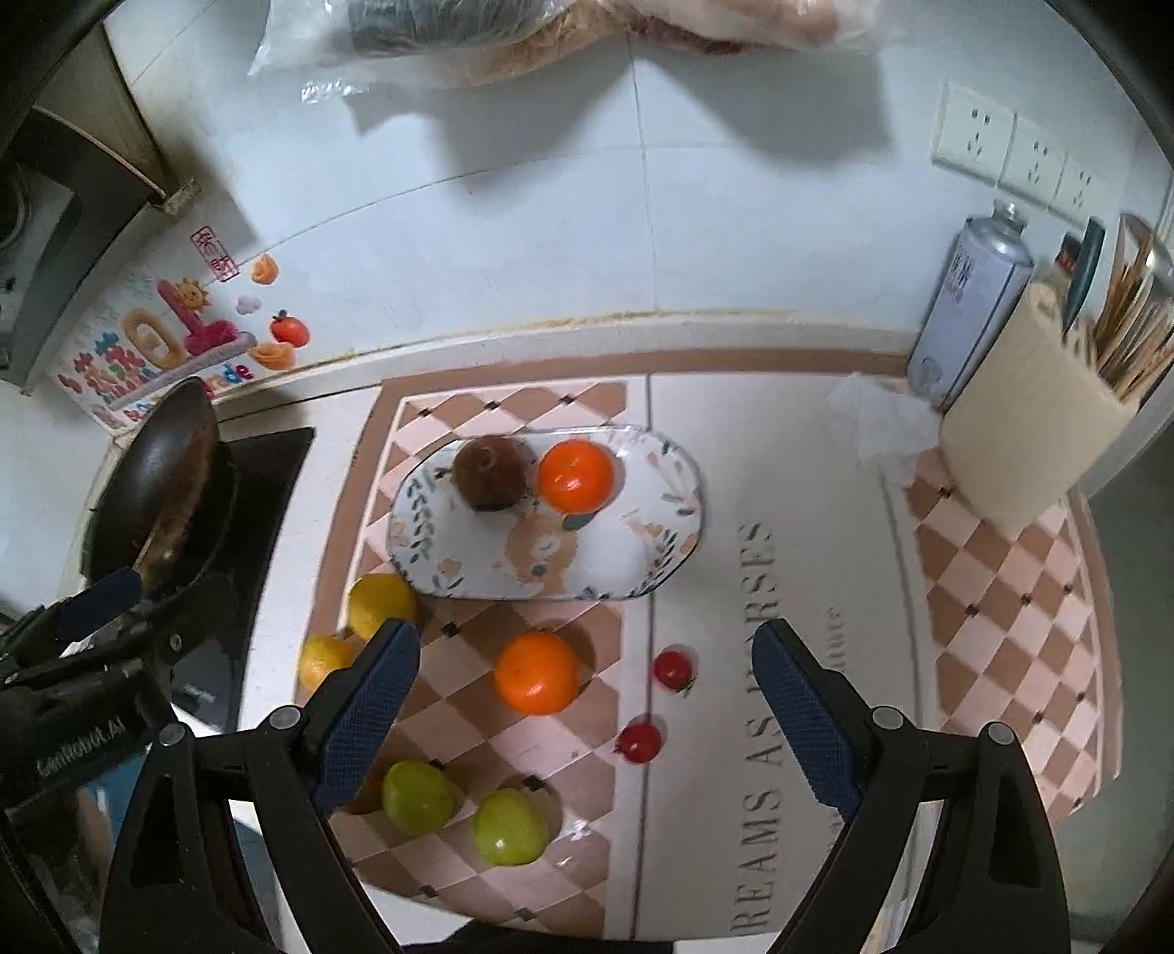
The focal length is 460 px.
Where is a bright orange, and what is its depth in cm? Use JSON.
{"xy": [577, 475], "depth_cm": 35.0}
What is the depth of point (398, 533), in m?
0.385
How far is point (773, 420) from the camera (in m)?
0.408
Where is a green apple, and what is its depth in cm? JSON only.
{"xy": [511, 833], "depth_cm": 23.8}
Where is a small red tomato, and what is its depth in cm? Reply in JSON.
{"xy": [637, 743], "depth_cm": 27.6}
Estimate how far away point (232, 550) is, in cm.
43.5
